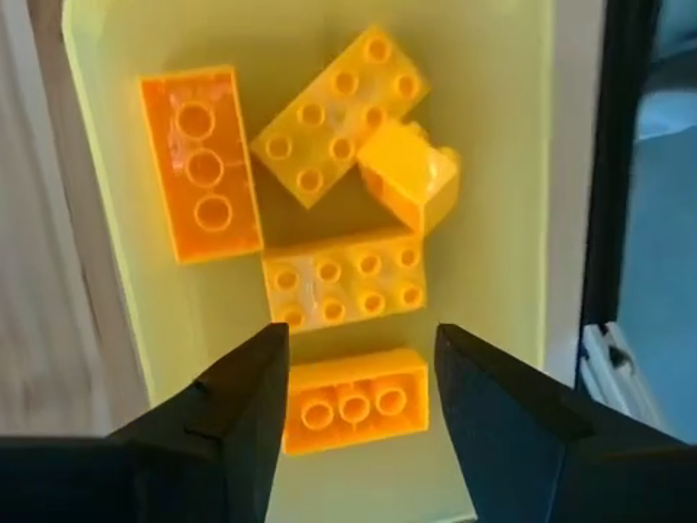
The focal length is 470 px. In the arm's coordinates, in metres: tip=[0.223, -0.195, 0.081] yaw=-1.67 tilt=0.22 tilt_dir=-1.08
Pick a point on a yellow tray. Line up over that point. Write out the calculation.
Yellow tray: at (115, 218)
Going straight down, the gripper lands at: (319, 274)
Gap right in the image ≈ -0.079 m
Gap up in the image ≈ 0.020 m
Image right, in the arm's axes = (cos(yaw), sin(yaw)) = (cos(-1.67), sin(-1.67)) = (-0.099, -0.995)
Image up, in the arm's axes = (-sin(yaw), cos(yaw)) = (0.995, -0.099)
Move = gap right × image right + gap up × image up = -0.079 × (-0.099, -0.995) + 0.020 × (0.995, -0.099) = (0.028, 0.077) m
Target = tip + move = (0.223, -0.195) + (0.028, 0.077) = (0.251, -0.118) m
Distance to move = √(0.028² + 0.077²) = 0.082 m
Lined up before the move (within 0.02 m)? 0.082 ≥ 0.02, so no
